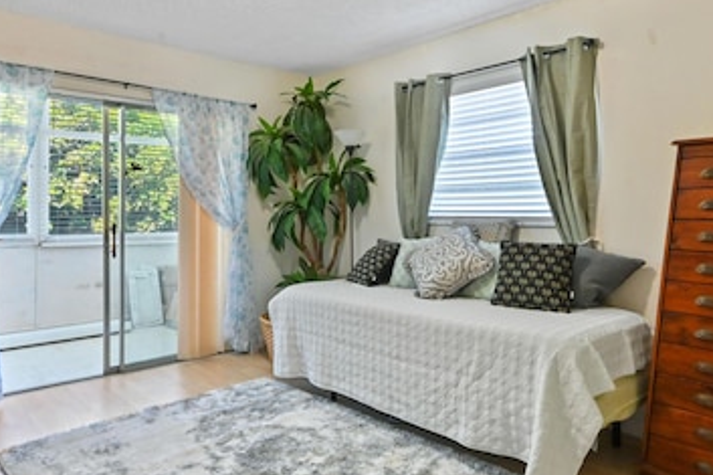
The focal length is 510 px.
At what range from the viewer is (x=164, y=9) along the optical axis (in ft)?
10.4

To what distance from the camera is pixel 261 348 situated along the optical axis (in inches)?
175

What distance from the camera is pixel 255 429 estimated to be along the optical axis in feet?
9.17

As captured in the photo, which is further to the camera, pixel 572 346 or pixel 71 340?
pixel 71 340

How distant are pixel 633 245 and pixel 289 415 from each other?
2134 millimetres

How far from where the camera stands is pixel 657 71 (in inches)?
107

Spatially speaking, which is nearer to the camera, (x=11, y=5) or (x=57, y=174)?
(x=11, y=5)

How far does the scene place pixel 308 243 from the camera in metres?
4.61

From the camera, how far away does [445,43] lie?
12.2ft

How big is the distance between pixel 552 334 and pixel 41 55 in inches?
139

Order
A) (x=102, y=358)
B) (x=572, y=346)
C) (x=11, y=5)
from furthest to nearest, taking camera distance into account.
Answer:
(x=102, y=358) > (x=11, y=5) > (x=572, y=346)

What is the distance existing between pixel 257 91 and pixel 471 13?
6.54ft

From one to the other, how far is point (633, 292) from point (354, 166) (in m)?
2.23

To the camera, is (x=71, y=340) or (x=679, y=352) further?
(x=71, y=340)

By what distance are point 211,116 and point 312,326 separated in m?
1.96

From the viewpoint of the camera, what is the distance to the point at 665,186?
2.68 m

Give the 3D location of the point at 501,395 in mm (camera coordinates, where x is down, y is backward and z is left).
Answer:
(693, -2288, -637)

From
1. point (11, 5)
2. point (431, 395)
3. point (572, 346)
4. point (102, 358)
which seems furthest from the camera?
point (102, 358)

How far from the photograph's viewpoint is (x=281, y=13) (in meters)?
3.29

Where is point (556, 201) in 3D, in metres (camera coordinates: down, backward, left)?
(-0.21, -3.05, -1.17)

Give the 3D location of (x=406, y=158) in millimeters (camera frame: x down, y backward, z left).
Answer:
(-594, -3875, -375)

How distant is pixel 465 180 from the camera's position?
363cm

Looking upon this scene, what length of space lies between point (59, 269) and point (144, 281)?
1018mm
